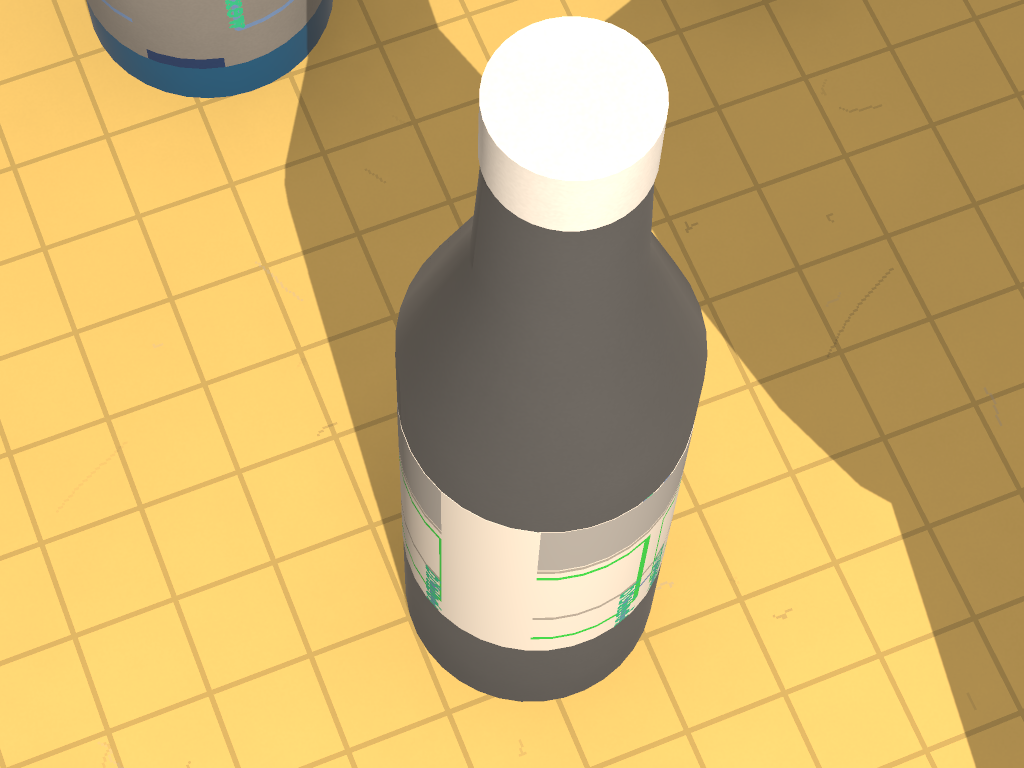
What is the true 3D distance from the bottle at (x=548, y=376) to pixel (x=743, y=474) in millimeters? -> Approximately 182 mm.
Is the distance from the camera to pixel (x=287, y=156) smaller than the distance from the camera to the bottle at (x=548, y=376)? -> Nope.
Tell me the distance from the camera to pixel (x=675, y=597). Use millimeters. -> Approximately 608 mm.
How far is pixel (x=395, y=506) from me, looking through this camera in millimeters? -> Approximately 616 mm.
Checking: how far is pixel (x=604, y=627) from my camera right now in millimeters? -> Approximately 558 mm.
Pixel (x=480, y=607): less than 350 mm from camera? -> Nope.
Estimate the true distance between pixel (x=395, y=506) and pixel (x=604, y=627). Use millimeters. -> Approximately 79 mm.
